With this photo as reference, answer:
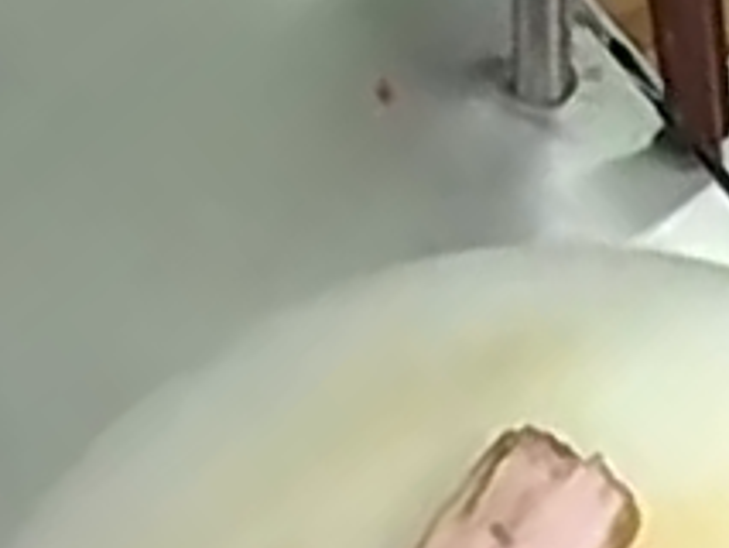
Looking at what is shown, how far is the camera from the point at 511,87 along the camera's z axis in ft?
2.781

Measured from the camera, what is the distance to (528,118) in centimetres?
84.6

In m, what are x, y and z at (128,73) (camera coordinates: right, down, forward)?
(-0.098, -0.084, 0.860)

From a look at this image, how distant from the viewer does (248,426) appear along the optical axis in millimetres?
645

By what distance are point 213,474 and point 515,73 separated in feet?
0.914

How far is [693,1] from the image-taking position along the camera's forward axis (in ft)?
2.480

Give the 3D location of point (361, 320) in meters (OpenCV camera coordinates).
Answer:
(-0.001, 0.015, 0.660)

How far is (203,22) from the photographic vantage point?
85.8 centimetres

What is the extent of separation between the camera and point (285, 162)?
85.8 cm

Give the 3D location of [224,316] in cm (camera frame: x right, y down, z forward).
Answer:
(-5.8, 1.8, 85.7)

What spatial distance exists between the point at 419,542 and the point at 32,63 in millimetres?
345

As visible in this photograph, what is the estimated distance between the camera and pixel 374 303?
2.176ft

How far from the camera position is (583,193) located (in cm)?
83.9

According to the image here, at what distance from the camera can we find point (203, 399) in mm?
655

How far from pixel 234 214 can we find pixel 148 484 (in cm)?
24.0
